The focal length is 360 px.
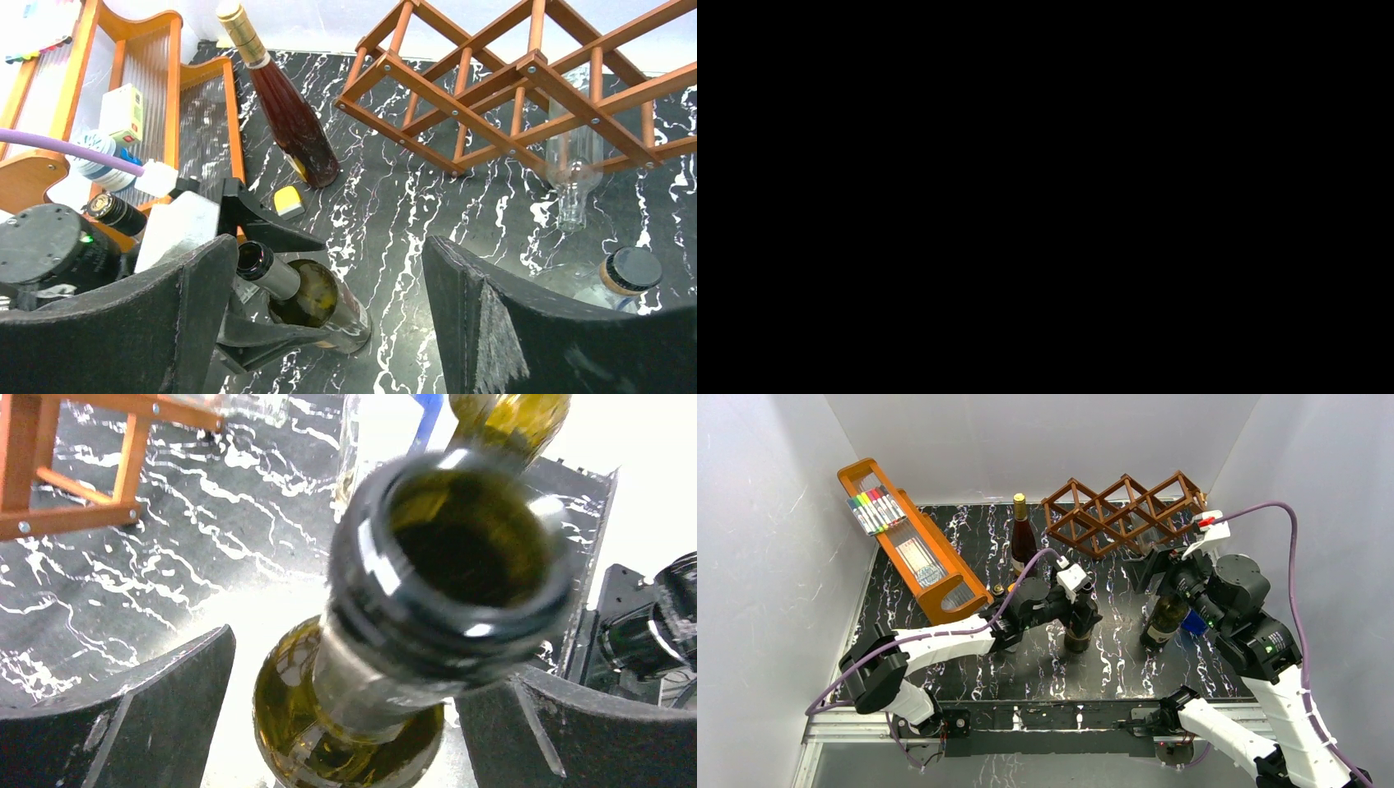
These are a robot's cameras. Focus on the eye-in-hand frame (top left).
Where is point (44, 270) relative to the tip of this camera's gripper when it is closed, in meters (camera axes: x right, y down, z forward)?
(-0.176, 0.024, 0.062)

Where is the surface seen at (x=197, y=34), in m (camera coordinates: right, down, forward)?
(-0.409, -0.449, 0.955)

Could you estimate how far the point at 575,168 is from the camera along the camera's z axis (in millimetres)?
445

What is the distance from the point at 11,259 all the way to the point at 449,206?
0.50 m

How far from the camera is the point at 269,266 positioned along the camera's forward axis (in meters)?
0.26

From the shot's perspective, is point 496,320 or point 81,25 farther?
point 81,25

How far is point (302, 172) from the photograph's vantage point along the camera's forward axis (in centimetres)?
58.8

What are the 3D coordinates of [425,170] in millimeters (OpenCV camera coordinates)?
(127, -49, 595)

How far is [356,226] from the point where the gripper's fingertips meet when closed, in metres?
0.43

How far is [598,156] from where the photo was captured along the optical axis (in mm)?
449

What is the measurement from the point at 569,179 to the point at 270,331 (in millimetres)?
399

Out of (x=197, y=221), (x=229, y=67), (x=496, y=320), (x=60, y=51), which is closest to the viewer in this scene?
(x=496, y=320)

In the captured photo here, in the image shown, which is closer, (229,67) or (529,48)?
(529,48)

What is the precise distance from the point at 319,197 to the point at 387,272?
0.18 metres

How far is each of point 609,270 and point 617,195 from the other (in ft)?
1.12

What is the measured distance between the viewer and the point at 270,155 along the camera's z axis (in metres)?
0.70

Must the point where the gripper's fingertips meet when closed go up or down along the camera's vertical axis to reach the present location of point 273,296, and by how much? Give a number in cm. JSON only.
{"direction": "down", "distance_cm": 6.4}

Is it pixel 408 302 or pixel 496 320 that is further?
pixel 408 302

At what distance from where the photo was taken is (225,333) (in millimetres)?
238

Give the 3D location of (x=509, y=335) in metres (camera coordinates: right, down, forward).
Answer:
(0.033, 0.028, 0.074)

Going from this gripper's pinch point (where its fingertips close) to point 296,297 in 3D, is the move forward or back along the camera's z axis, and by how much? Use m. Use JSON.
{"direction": "forward", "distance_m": 0.175}

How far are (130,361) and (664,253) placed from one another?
58.6cm

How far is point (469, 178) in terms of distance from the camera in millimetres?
569

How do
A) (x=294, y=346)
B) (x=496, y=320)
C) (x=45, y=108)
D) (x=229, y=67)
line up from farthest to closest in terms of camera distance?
(x=229, y=67) > (x=45, y=108) > (x=294, y=346) > (x=496, y=320)

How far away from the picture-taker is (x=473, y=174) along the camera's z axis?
0.57 metres

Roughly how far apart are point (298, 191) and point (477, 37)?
370mm

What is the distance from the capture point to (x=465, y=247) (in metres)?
0.52
